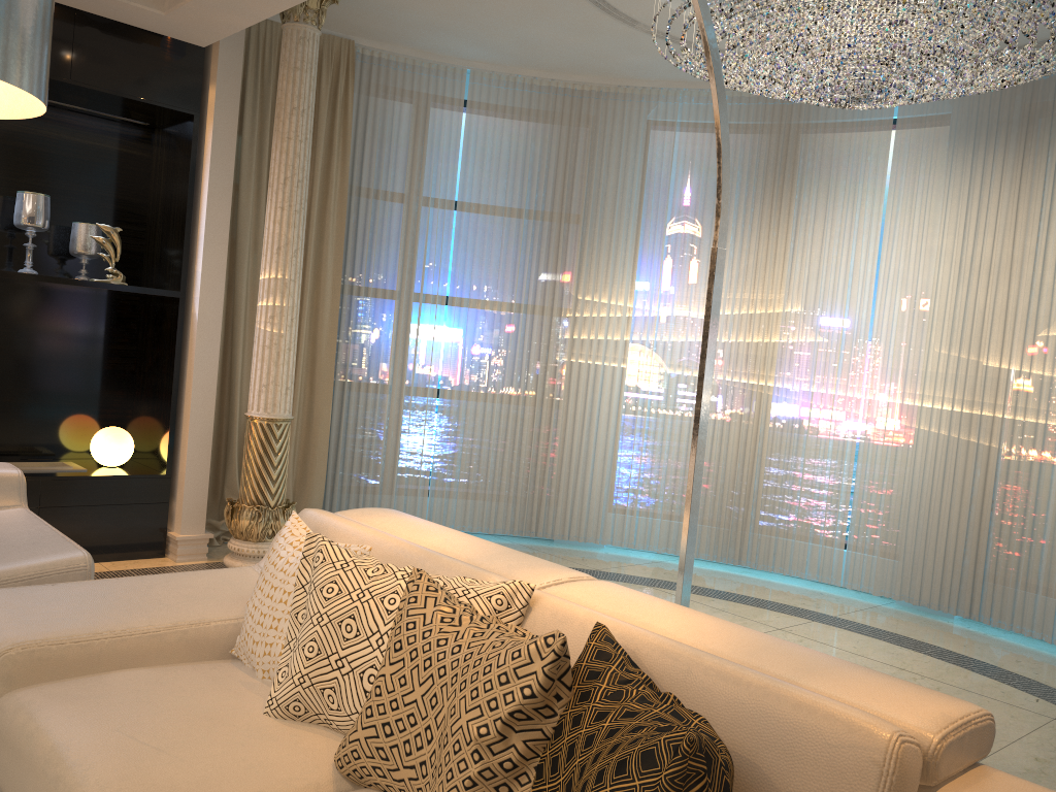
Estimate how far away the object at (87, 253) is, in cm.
476.9
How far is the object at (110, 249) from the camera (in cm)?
461.5
